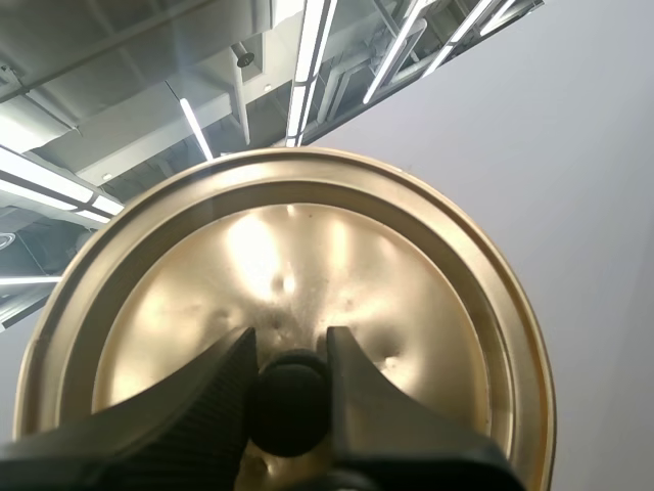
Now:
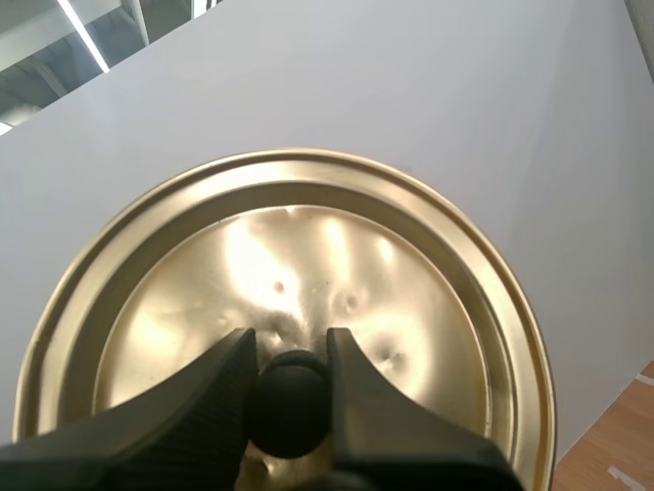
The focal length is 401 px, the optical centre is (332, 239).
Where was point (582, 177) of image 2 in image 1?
out of view
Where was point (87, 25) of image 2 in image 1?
[203, 128]
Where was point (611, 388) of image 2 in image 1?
out of view
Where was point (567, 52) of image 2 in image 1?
out of view
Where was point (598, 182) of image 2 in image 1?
out of view
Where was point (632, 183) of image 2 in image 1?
out of view
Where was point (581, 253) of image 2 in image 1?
out of view
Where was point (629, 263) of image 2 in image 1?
out of view
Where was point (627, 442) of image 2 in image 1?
out of view
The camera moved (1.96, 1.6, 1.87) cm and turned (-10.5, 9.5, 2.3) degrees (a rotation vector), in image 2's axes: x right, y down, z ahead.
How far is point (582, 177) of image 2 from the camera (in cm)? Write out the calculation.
Same point in image 1: out of view, so can't triangulate
Depth ≈ 56.0 cm
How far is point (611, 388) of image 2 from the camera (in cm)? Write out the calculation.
Same point in image 1: out of view, so can't triangulate
Depth ≈ 62.1 cm
